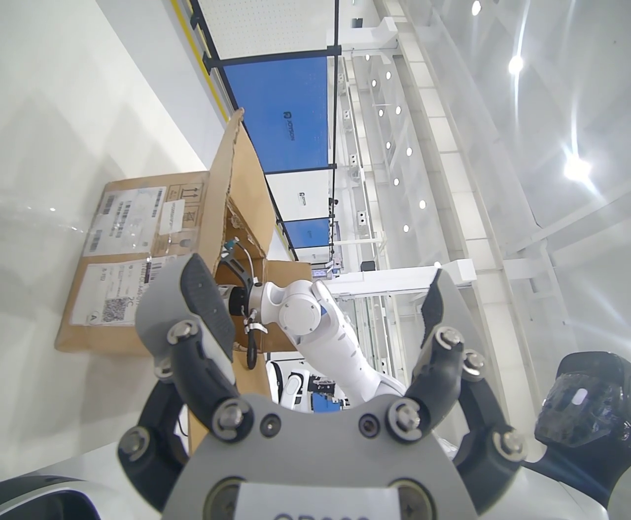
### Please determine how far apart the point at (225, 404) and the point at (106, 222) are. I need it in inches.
About 14in apart.

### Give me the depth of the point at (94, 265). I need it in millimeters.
It's about 275mm away.

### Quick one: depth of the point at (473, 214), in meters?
Estimated at 4.66m.

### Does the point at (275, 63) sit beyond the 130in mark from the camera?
no

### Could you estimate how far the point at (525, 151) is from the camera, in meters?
The camera is 3.91m from the point at (525, 151).

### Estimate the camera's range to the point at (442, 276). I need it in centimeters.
Looks like 11cm.

